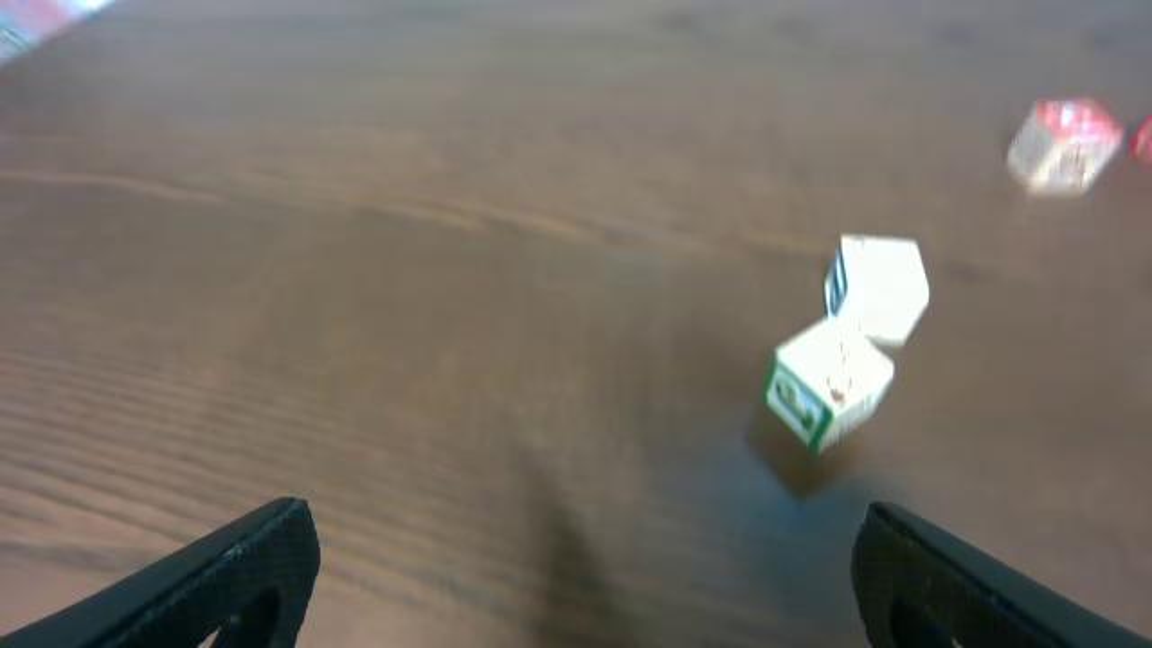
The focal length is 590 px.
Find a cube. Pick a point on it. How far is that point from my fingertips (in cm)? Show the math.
Where the fingertips would meet: at (574, 531), depth ≈ 9.5 cm
Cube: at (830, 377), depth ≈ 20.1 cm
Forward = object depth - fingertip depth = 20.1 - 9.5 = 10.6 cm
Right of the fingertips ≈ 8.7 cm
Down from the fingertips ≈ -1.6 cm
Distance = sqrt(forward^2 + right^2 + down^2) = sqrt(10.6^2 + 8.7^2 + (-1.6)^2) = 13.8 cm
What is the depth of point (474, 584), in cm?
19.2
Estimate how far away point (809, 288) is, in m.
0.268
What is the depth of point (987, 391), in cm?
22.9
